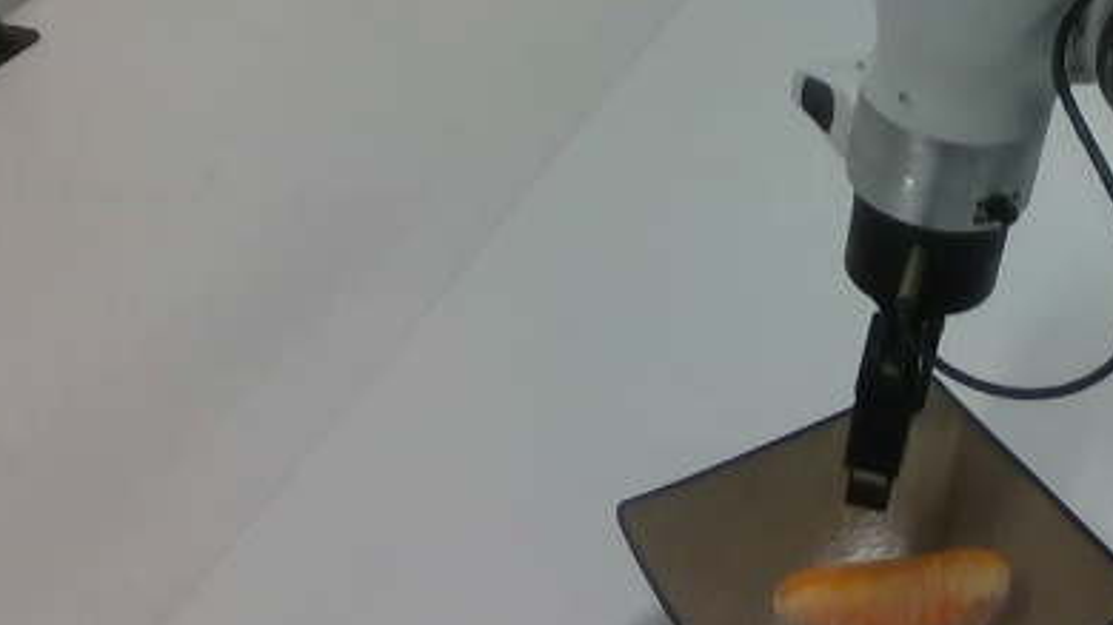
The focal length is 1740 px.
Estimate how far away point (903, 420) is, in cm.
79.9
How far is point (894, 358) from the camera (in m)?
0.807
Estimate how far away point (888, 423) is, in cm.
80.2
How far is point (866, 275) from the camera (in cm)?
80.8
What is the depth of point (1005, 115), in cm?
73.9
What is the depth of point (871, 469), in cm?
81.6
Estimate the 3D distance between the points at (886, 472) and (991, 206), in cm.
14.0
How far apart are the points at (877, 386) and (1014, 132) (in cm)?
13.6
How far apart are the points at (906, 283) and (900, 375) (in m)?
0.042
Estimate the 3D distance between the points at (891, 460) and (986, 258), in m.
0.104
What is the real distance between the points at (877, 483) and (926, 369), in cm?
6.1
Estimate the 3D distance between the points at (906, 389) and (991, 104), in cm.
14.2
